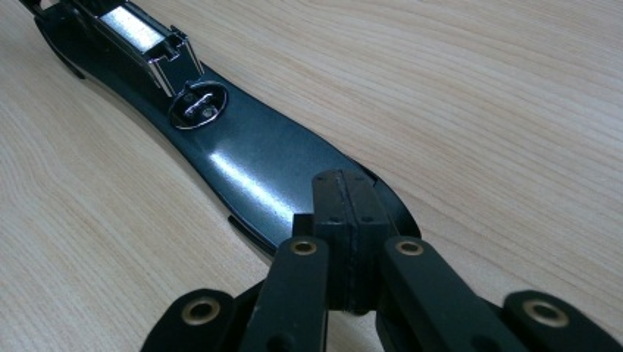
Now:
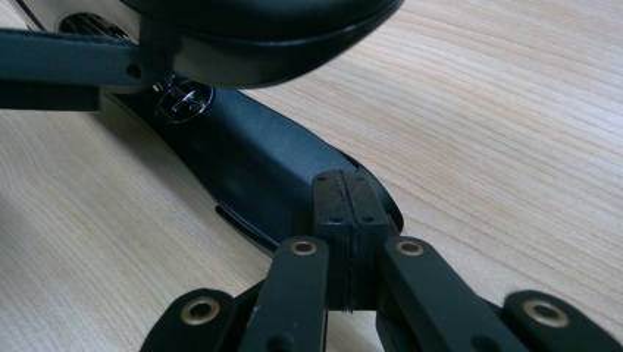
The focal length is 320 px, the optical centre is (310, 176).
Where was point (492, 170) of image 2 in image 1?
[512, 183]
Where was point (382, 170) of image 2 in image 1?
[400, 181]
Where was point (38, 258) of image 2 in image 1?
[48, 265]
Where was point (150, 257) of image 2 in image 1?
[163, 266]
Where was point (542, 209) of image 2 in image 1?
[564, 224]
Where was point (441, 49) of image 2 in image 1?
[458, 56]
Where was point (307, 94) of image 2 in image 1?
[322, 100]
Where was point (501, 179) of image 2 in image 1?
[521, 193]
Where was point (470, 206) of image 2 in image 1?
[490, 219]
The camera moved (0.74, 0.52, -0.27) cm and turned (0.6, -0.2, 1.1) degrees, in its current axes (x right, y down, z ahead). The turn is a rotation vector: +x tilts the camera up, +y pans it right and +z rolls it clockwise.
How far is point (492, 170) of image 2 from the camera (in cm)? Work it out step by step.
Match in image 1: (512, 183)
Lens distortion: small
With the camera's turn undone = (512, 183) rotated by (-0.6, 0.2, -1.1) degrees = (514, 182)
Disparity in x = 514 − 492 = 22 px
Pixels from centre = 514 − 310 = 204 px
Depth = (focal length × move right − pixels from centre × move ahead) ÷ disparity = (320 × 0.74 − 204 × (-0.27)) ÷ 22 = (236.8 − (-55.08)) ÷ 22 = 291.88 ÷ 22 = 13.3 cm
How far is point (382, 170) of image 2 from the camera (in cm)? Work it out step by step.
Match in image 1: (400, 181)
Lens distortion: small
With the camera's turn undone = (400, 181) rotated by (-0.6, 0.2, -1.1) degrees = (401, 183)
Disparity in x = 401 − 382 = 19 px
Pixels from centre = 401 − 310 = 91 px
Depth = (focal length × move right − pixels from centre × move ahead) ÷ disparity = (320 × 0.74 − 91 × (-0.27)) ÷ 19 = (236.8 − (-24.57)) ÷ 19 = 261.37 ÷ 19 = 13.8 cm
